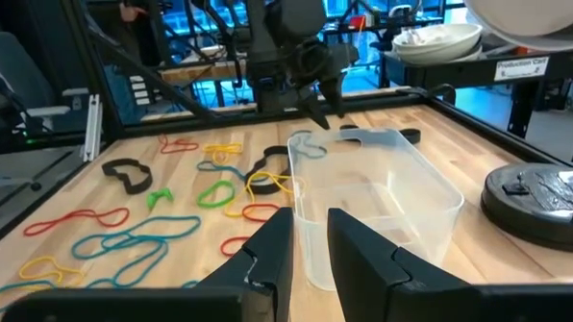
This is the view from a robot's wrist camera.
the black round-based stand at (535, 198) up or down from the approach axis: down
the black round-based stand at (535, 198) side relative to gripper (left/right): right
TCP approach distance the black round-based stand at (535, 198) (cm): 19
